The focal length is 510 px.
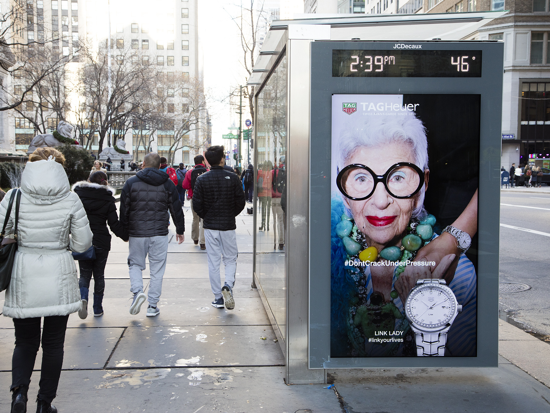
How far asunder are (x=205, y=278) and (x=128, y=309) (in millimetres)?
1980

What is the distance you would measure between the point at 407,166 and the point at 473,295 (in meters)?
1.13

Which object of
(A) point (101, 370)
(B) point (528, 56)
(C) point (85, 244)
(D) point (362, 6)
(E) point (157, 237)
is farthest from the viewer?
(D) point (362, 6)

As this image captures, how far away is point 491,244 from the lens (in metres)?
3.97

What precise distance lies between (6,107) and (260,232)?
1998 cm

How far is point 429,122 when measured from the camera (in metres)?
3.87

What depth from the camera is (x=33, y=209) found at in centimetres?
339

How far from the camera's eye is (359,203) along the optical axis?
3.89 metres

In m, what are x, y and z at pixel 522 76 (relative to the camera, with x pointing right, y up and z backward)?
(21.23, 11.19, -44.69)

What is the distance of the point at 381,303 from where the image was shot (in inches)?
156

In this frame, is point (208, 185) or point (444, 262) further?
point (208, 185)

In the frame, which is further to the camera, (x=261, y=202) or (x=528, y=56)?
(x=528, y=56)

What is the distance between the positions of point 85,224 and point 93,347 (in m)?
1.82

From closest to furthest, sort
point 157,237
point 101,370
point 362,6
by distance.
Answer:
point 101,370 → point 157,237 → point 362,6

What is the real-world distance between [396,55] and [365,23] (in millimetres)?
341

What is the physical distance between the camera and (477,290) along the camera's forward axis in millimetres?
4008

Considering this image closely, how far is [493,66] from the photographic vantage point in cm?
390

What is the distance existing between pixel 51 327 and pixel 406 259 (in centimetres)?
259

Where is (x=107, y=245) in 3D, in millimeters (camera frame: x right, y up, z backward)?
(-1959, -460, -5966)

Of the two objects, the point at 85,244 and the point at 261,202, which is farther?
the point at 261,202

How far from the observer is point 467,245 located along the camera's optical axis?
3961 millimetres

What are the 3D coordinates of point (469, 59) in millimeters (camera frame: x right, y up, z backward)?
(1456, 1101, -3894)

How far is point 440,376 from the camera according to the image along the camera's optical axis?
4.32 metres
